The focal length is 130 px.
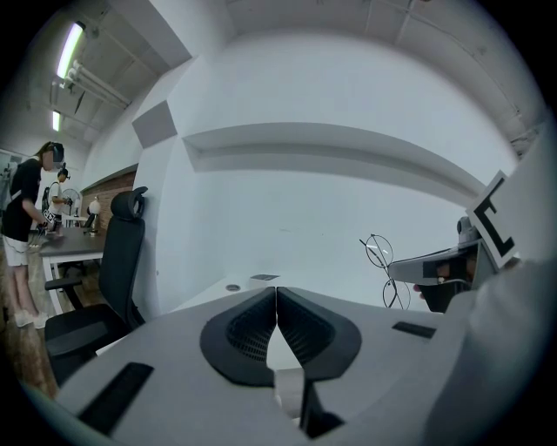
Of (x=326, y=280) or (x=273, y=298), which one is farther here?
(x=326, y=280)

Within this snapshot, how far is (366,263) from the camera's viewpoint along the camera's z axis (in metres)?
0.515

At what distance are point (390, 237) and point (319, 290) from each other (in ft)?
1.348

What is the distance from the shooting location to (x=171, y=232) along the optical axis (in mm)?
578

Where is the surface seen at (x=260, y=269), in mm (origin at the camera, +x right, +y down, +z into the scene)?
(-81, 216, 599)

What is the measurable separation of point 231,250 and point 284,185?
404 mm

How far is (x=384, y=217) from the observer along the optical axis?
19.82 inches

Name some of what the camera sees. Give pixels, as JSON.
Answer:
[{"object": "glasses", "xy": [380, 261]}]

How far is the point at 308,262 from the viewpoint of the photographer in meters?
0.562

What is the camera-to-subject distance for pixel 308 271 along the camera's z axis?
1.841 feet

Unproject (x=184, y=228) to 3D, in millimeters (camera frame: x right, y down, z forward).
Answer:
(-530, 26, 651)

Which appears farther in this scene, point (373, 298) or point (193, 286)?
point (193, 286)

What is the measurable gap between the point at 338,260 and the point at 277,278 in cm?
28.3

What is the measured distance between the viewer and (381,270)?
0.501 meters

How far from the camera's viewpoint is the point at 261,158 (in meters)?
0.605

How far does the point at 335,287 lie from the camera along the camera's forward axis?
1.764ft

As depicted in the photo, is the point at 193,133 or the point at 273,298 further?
the point at 193,133

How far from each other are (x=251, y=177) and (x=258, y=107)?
12.83 inches
